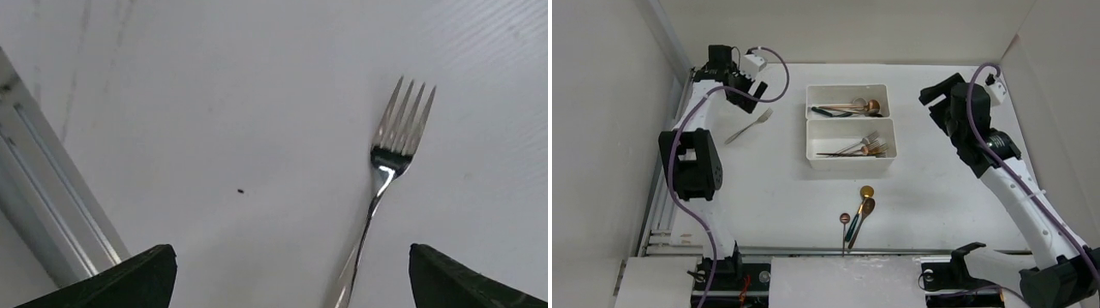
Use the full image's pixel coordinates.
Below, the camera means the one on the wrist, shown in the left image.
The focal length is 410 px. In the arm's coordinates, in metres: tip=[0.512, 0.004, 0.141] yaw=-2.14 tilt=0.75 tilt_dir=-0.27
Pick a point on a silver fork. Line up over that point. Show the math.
Silver fork: pixel (376, 204)
Where the gripper would land: (347, 201)
Offset right in the image ≈ 0.020 m
Offset up in the image ≈ -0.001 m
Image right, in the arm's axes = (cos(yaw), sin(yaw)) = (cos(-2.14), sin(-2.14)) = (-0.539, -0.842)
Image up, in the arm's axes = (-sin(yaw), cos(yaw)) = (0.842, -0.539)
Move = offset right × image right + offset up × image up = 0.020 × (-0.539, -0.842) + (-0.001) × (0.842, -0.539) = (-0.012, -0.016) m
New position = tip + move = (0.512, 0.004) + (-0.012, -0.016) = (0.500, -0.012) m
Length of the move = √((-0.012)² + (-0.016)²) = 0.02000 m
Lined up already (within 0.02 m)? 0.02000 ≥ 0.02, so no
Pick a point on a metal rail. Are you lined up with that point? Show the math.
Metal rail: pixel (44, 204)
Where the gripper would land: (347, 201)
Offset right in the image ≈ -0.268 m
Offset up in the image ≈ -0.014 m
Image right, in the arm's axes = (cos(yaw), sin(yaw)) = (cos(-2.14), sin(-2.14)) = (-0.539, -0.842)
Image up, in the arm's axes = (-sin(yaw), cos(yaw)) = (0.842, -0.539)
Move = offset right × image right + offset up × image up = -0.268 × (-0.539, -0.842) + (-0.014) × (0.842, -0.539) = (0.133, 0.233) m
New position = tip + move = (0.512, 0.004) + (0.133, 0.233) = (0.645, 0.237) m
Length of the move = √(0.133² + 0.233²) = 0.268 m
Lined up (within 0.02 m)? 0.268 ≥ 0.02, so no
